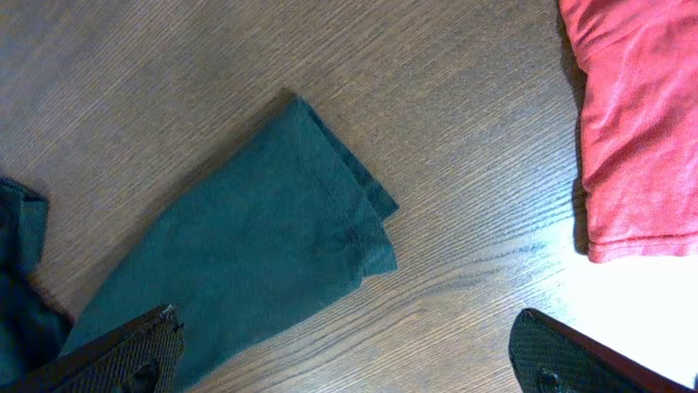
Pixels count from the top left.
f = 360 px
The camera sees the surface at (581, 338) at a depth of 73 millimeters.
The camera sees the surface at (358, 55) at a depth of 241 millimeters.
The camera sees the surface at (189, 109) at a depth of 267 millimeters.
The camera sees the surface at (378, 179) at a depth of 255 millimeters.
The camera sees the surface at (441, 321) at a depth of 269 millimeters.
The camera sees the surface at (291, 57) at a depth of 248 millimeters.
